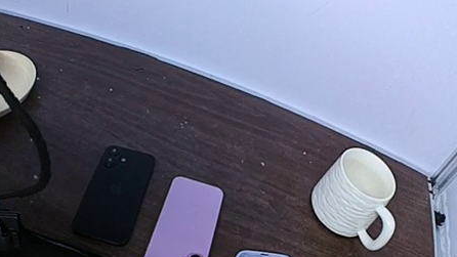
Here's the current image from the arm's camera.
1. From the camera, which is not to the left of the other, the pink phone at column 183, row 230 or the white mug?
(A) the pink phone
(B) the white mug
B
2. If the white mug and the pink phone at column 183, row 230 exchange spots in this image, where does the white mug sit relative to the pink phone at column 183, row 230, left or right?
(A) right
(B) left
B
